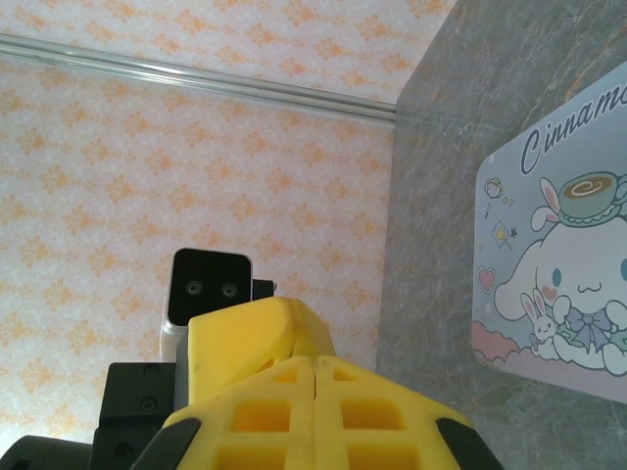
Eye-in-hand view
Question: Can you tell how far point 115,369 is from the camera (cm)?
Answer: Roughly 15.7 centimetres from the viewpoint.

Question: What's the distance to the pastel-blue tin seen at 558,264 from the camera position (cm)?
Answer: Roughly 17.0 centimetres from the viewpoint.

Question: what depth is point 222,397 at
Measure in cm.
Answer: Close to 7.1 centimetres.

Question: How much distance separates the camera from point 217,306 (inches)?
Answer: Roughly 7.6 inches.

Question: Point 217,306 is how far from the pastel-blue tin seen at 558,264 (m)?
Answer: Roughly 0.162 metres in a straight line.

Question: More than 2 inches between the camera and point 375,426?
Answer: yes

